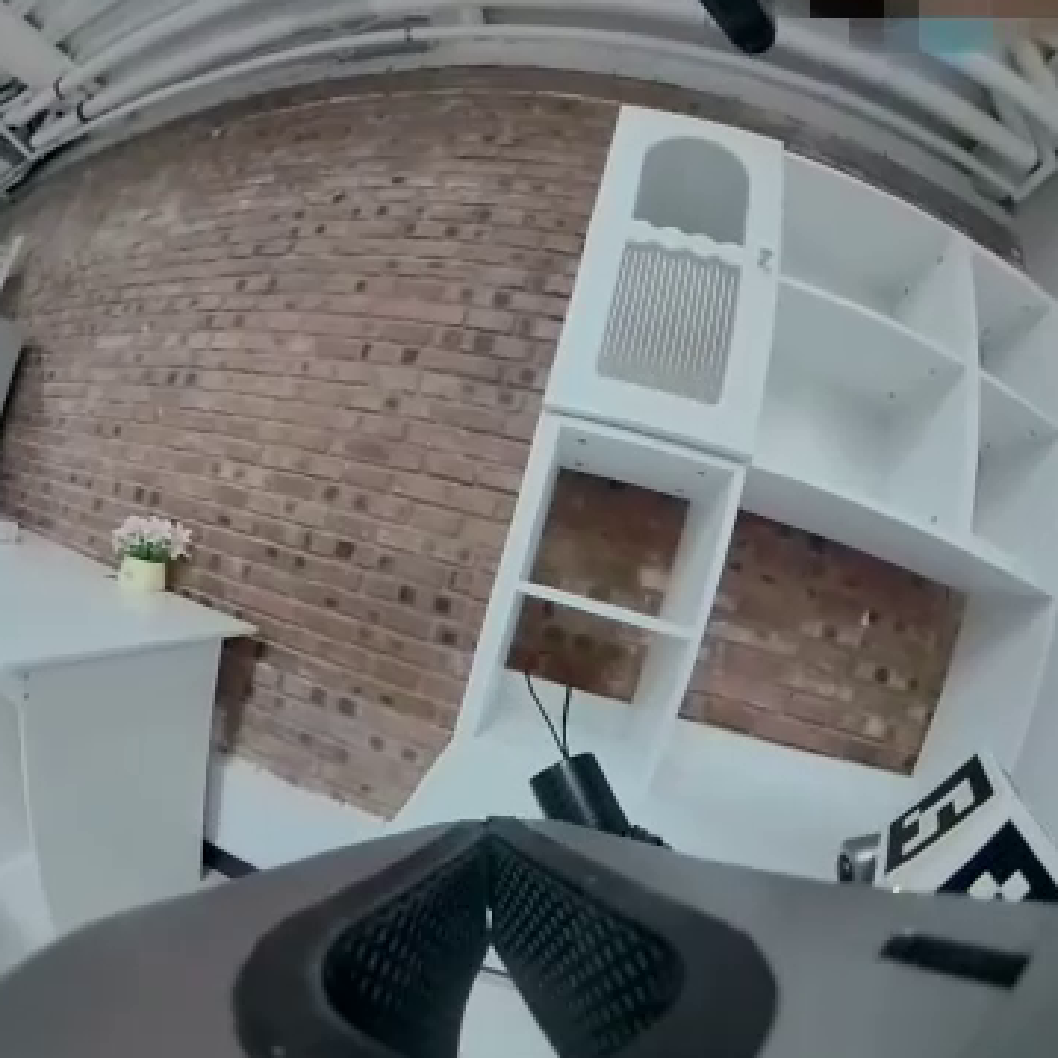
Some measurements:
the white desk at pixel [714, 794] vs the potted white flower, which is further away The potted white flower
